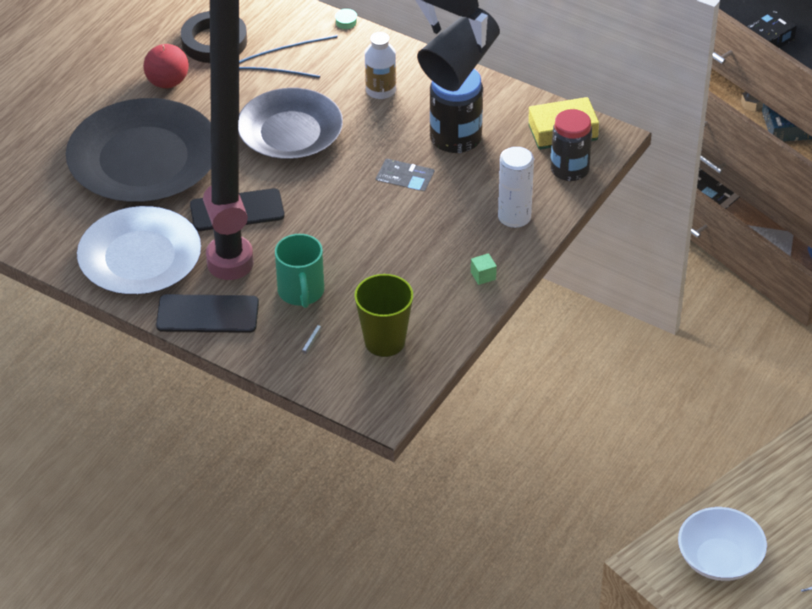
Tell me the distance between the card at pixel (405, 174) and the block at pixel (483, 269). 0.28 m
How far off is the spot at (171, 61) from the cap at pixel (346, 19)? 0.34 m
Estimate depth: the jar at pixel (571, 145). 3.51 m
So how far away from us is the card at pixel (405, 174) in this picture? 3.58 m
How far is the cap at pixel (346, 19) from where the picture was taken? 3.84 m
